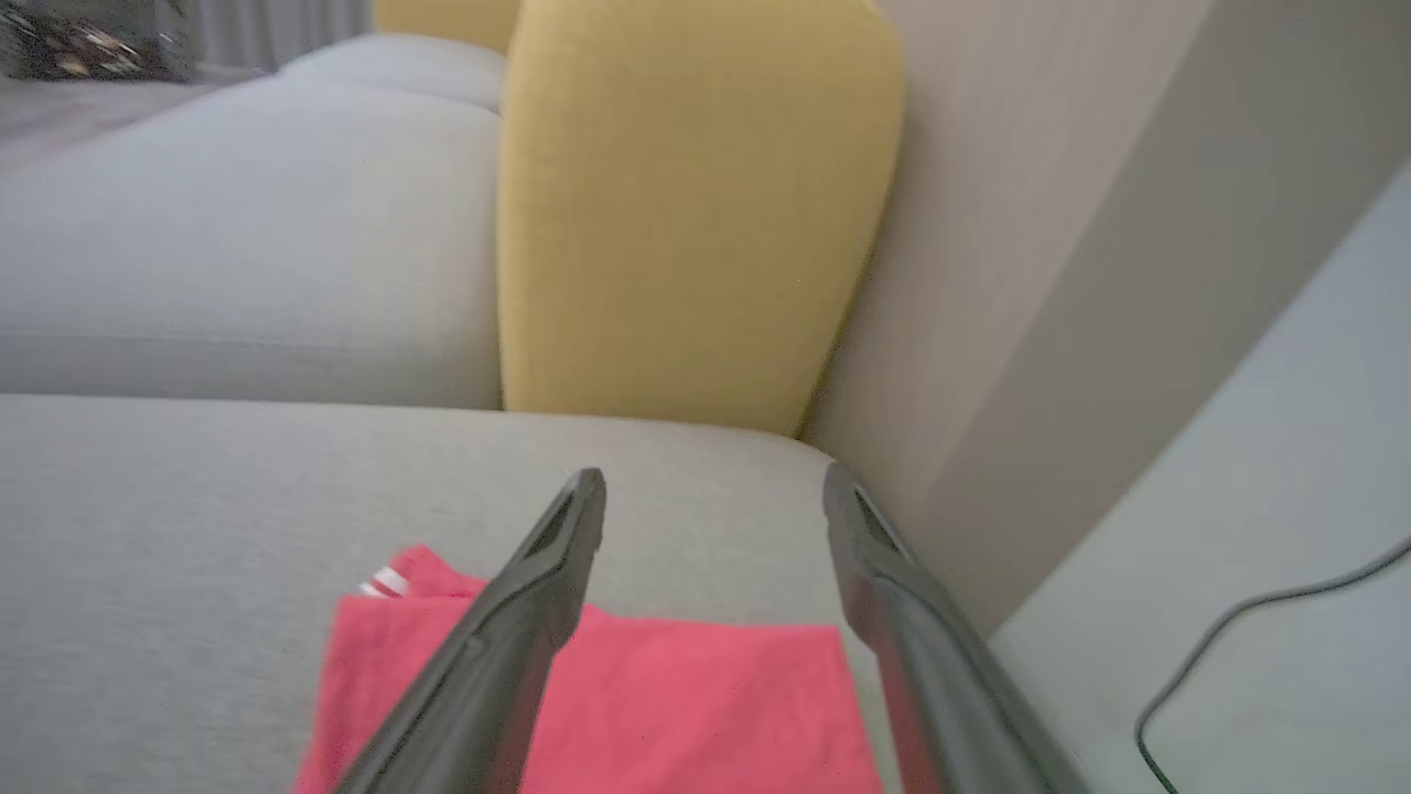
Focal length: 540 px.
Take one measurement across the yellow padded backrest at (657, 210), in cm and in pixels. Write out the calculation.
Physical size ≈ 30.0 cm
Opposite edges: (500, 204), (879, 219)
Size in pixels = √((879 - 500)² + (219 - 204)²) = 379 px
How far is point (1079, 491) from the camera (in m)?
0.500
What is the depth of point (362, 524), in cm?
27.6
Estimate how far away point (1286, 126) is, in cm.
30.3
